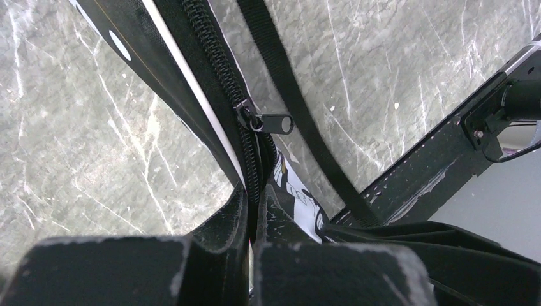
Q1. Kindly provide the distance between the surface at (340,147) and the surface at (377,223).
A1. approx 14.4 centimeters

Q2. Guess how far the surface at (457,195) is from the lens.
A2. 47.1 centimeters or so.

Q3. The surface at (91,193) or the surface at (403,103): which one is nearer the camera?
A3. That's the surface at (91,193).

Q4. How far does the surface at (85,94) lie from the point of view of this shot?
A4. 30.1 centimeters.

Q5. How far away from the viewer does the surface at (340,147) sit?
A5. That's 39.8 centimeters.

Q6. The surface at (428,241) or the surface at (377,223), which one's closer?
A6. The surface at (428,241) is closer.

